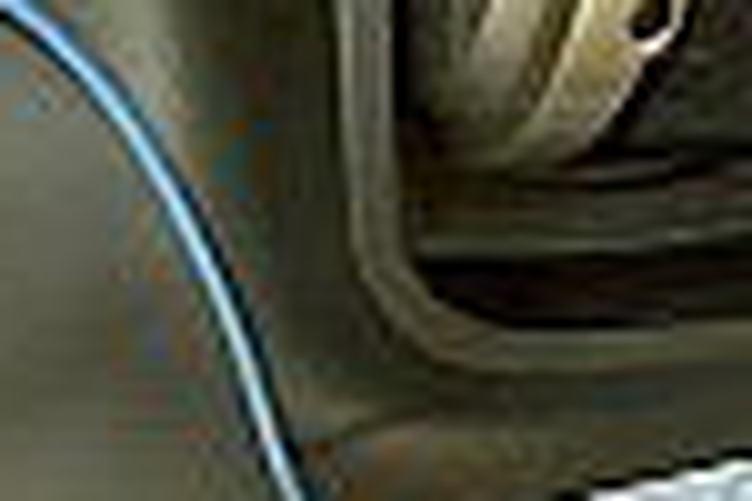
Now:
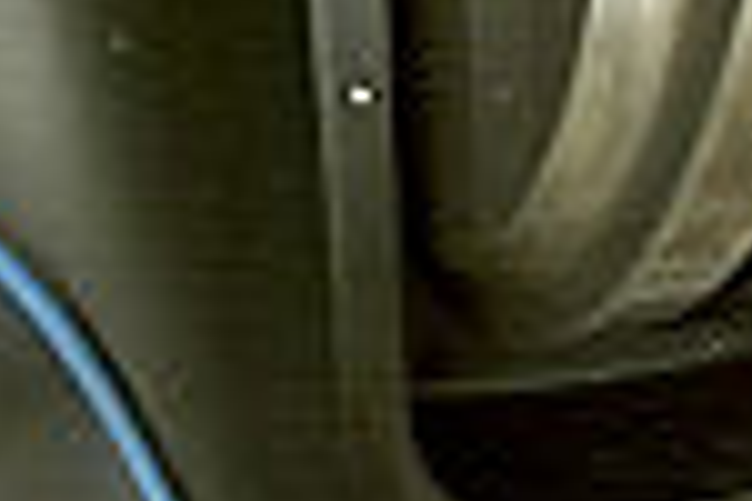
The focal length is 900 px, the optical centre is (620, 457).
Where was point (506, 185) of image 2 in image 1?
[461, 39]
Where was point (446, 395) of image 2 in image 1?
[443, 251]
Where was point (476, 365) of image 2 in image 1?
[465, 229]
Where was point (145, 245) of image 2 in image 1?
[208, 87]
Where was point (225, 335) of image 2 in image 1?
[265, 159]
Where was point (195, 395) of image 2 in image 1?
[241, 205]
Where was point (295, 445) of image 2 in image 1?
[315, 249]
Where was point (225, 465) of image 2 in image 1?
[262, 263]
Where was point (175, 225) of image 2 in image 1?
[230, 72]
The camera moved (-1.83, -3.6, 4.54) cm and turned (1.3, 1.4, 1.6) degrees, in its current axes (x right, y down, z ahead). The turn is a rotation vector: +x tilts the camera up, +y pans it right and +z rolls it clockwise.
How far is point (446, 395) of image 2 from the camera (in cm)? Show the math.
Match in image 1: (443, 251)
Lens distortion: small
With the camera's turn undone = (443, 251) rotated by (-1.3, -1.4, -1.6) degrees = (416, 277)
Shift in y = 277 - 395 = -118 px
Pixels from centre = 277 - 457 = -180 px
Depth = (focal length · move down - pixels from centre · move ahead) / shift = (900 · (-3.6) - (-180) · 4.54) / (-118) = (-3240 - (-817.2)) / (-118) = -2422.8 / (-118) = 20.5 cm
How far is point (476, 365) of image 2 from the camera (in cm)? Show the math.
Match in image 1: (465, 229)
Lens distortion: small
With the camera's turn undone = (465, 229) rotated by (-1.3, -1.4, -1.6) degrees = (437, 254)
Shift in y = 254 - 365 = -111 px
Pixels from centre = 254 - 457 = -203 px
Depth = (focal length · move down - pixels from centre · move ahead) / shift = (900 · (-3.6) - (-203) · 4.54) / (-111) = (-3240 - (-921.62)) / (-111) = -2318.38 / (-111) = 20.9 cm
